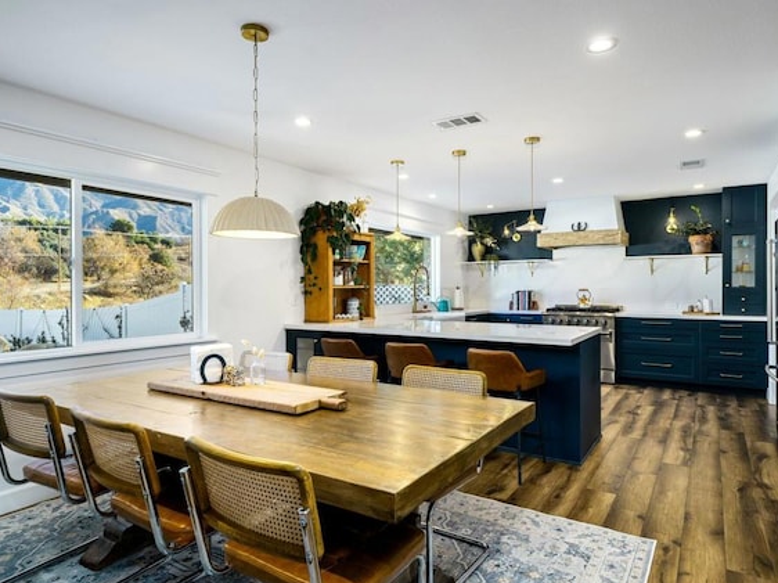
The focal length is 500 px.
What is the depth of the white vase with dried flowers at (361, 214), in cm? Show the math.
Opposite edges: (360, 197), (357, 231)
True size ≈ 36.3 cm
Size in pixels = sqrt((360 - 357)^2 + (231 - 197)^2) = 34 px
Depth = focal length * true size / size in pixels = 500 * 36.3 / 34 = 533.8 cm
